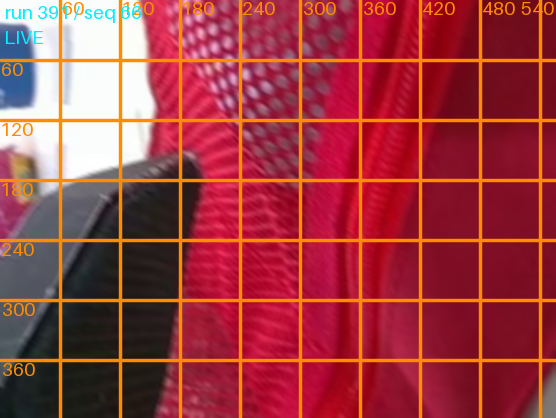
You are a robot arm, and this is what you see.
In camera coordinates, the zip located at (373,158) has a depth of one hundred ten millimetres.
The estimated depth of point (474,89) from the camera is one hundred two millimetres.
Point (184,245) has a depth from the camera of ninety-six millimetres.
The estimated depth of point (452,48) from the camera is ninety-seven millimetres.
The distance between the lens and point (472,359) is one hundred twenty-five millimetres.
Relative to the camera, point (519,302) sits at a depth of one hundred eighteen millimetres.
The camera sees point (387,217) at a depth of one hundred fourteen millimetres.
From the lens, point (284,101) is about one hundred twenty-seven millimetres away.
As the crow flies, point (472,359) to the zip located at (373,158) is thirty-nine millimetres.
